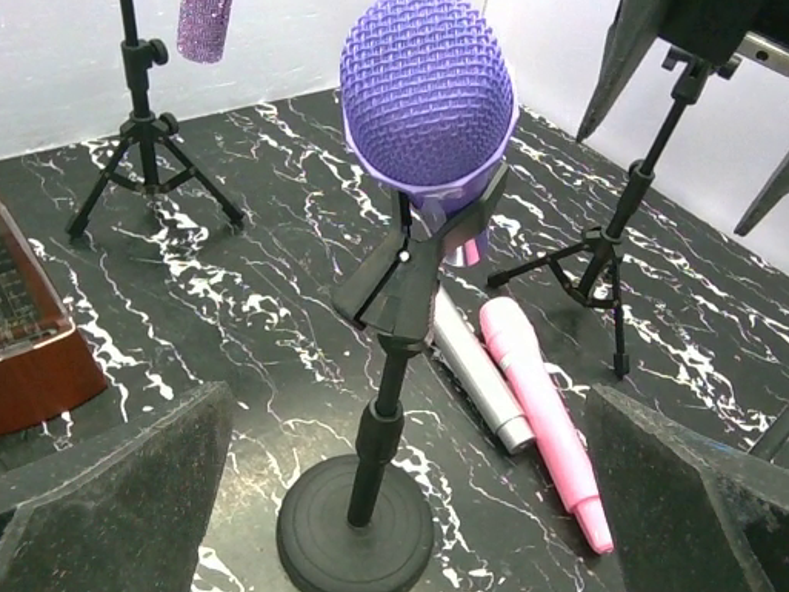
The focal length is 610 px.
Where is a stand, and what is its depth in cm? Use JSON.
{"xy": [143, 128], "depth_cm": 56.2}
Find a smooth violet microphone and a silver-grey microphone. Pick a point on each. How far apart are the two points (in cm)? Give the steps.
Smooth violet microphone: at (509, 334), depth ≈ 53.7 cm
Silver-grey microphone: at (459, 343), depth ≈ 52.8 cm
Offset in the image plane ≈ 4.6 cm
Depth offset = 53.7 - 52.8 = 0.9 cm
Straight-line distance = sqrt(offset in the image plane^2 + depth offset^2) = sqrt(4.6^2 + 0.9^2) = 4.7 cm
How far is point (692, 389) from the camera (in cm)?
58.4
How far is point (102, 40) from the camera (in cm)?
63.2
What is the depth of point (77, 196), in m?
0.616
